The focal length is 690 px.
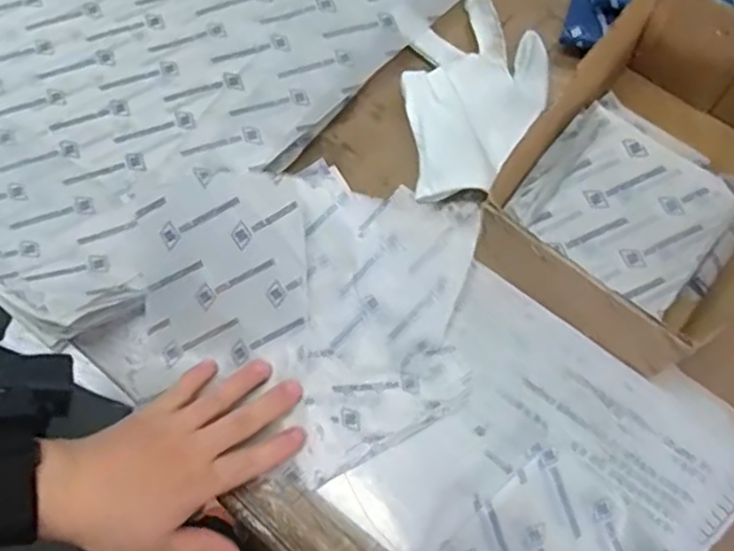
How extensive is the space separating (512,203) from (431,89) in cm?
11.6

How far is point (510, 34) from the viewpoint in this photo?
22.15 inches

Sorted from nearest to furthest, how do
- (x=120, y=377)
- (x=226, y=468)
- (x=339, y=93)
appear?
(x=226, y=468)
(x=120, y=377)
(x=339, y=93)

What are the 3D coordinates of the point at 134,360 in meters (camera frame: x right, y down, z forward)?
(-0.160, 0.059, 0.481)

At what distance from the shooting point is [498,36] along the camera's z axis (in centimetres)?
56.0

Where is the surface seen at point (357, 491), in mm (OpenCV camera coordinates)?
(-6, 140, 444)

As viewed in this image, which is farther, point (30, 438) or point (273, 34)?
point (273, 34)

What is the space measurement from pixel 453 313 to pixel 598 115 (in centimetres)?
16.7

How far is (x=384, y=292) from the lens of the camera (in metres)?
0.481

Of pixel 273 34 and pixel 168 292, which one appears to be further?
pixel 273 34

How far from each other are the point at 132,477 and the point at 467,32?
0.409 metres

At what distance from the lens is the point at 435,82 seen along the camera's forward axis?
20.78 inches

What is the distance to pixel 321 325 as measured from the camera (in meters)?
0.480

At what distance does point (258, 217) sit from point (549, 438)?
0.780 ft

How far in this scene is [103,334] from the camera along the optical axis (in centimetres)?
49.0

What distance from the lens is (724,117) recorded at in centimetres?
50.7

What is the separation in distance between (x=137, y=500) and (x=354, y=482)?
134mm

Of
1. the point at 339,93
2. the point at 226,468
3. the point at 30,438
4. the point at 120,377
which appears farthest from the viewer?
the point at 339,93

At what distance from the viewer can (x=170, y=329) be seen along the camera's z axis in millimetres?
478

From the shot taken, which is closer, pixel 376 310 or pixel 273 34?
pixel 376 310

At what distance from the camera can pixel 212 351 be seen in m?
0.479

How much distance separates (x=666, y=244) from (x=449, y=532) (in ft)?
0.757

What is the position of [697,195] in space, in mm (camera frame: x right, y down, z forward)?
(219, -53, 456)
